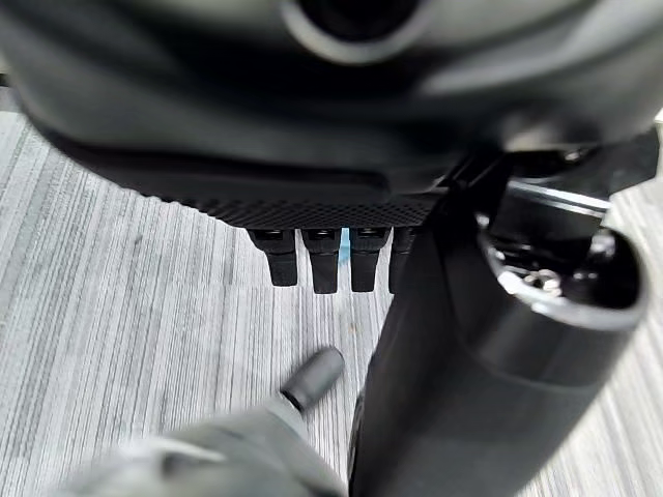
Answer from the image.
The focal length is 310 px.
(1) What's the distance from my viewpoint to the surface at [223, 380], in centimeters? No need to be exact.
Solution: About 56 cm.
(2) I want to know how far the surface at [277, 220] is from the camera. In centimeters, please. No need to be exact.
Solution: About 9 cm.
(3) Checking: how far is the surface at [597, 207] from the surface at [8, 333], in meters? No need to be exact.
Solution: About 0.83 m.
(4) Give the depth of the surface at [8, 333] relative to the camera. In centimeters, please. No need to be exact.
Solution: About 55 cm.
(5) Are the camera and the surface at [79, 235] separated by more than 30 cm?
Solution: Yes.
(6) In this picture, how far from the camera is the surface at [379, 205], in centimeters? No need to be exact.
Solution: About 8 cm.
